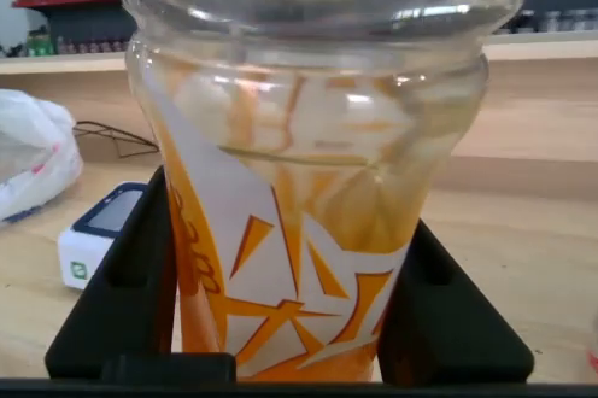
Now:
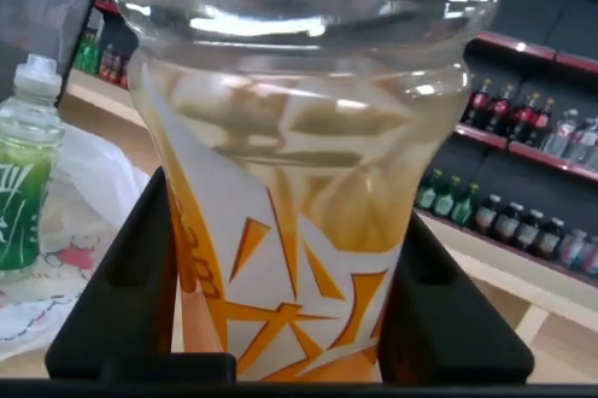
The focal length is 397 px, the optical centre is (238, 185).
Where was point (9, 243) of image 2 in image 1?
out of view
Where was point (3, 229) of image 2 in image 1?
out of view
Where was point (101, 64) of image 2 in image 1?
hidden
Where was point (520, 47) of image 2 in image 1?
out of view
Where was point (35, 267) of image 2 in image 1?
out of view
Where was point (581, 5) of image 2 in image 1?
out of view
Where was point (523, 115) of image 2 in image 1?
out of view
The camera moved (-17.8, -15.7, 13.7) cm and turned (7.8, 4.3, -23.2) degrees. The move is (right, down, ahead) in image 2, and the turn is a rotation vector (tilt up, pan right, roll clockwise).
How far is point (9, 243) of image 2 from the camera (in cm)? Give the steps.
Match in image 1: out of view, so can't triangulate
Depth: about 39.8 cm
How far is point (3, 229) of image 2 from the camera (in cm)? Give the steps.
Match in image 1: out of view, so can't triangulate
Depth: about 39.2 cm
